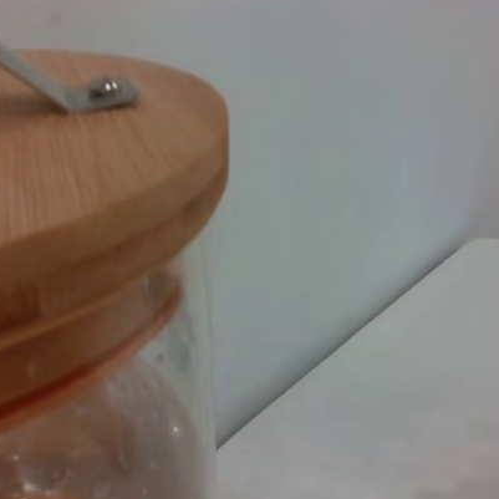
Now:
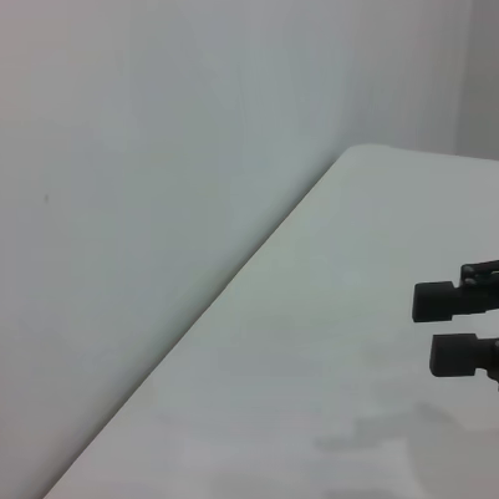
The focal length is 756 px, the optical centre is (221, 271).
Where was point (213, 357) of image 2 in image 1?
[325, 407]
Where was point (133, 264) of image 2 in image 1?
[267, 313]
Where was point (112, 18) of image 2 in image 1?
[282, 108]
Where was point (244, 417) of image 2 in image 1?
[348, 462]
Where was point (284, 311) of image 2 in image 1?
[395, 377]
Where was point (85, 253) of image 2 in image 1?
[231, 296]
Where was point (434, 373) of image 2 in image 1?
out of view
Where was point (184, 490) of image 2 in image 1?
out of view
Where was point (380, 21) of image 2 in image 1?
out of view
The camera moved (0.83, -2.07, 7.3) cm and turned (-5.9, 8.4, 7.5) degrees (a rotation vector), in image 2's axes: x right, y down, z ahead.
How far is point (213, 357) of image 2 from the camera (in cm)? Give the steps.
Match in image 1: (325, 407)
Lens distortion: small
Without the rotation = (325, 407) rotated by (5.9, -8.4, -7.5) degrees = (225, 320)
Parallax in y = 320 - 357 = -37 px
Pixels from centre = 320 - 271 = 49 px
Depth = (focal length · move down - pixels from centre · move ahead) / parallax = (756 · (-2.07) - 49 · 7.3) / (-37) = (-1564.92 - 357.7) / (-37) = -1922.62 / (-37) = 52.0 cm
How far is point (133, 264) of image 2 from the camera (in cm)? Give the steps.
Match in image 1: (267, 313)
Lens distortion: small
Without the rotation = (267, 313) rotated by (5.9, -8.4, -7.5) degrees = (156, 236)
Parallax in y = 236 - 264 = -28 px
Pixels from centre = 236 - 271 = -35 px
Depth = (focal length · move down - pixels from centre · move ahead) / parallax = (756 · (-2.07) - (-35) · 7.3) / (-28) = (-1564.92 - (-255.5)) / (-28) = -1309.42 / (-28) = 46.8 cm
